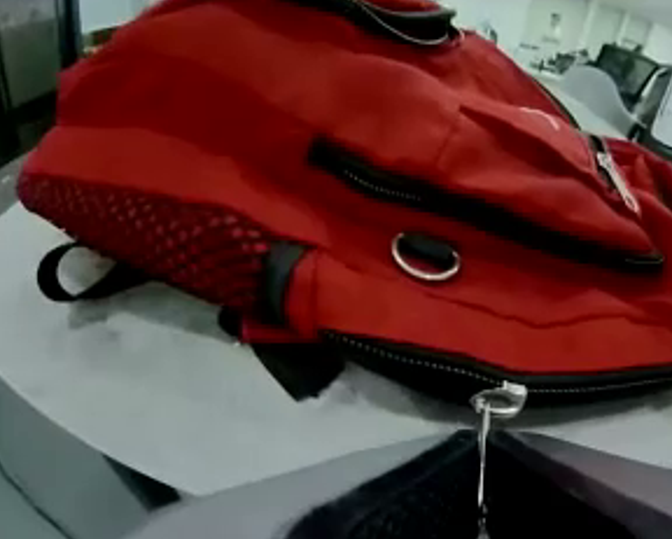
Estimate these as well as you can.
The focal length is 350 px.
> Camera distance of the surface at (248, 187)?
About 14.0 cm
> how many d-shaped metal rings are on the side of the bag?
there's one metal d-ring on it.
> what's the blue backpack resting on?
the backpack is actually red, and it's resting on a pale grey or white surface.
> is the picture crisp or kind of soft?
it's kind of soft and a bit blurry, without much fine detail.
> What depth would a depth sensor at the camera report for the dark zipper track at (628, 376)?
About 10.1 cm
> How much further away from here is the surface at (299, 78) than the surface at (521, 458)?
About 5.3 cm
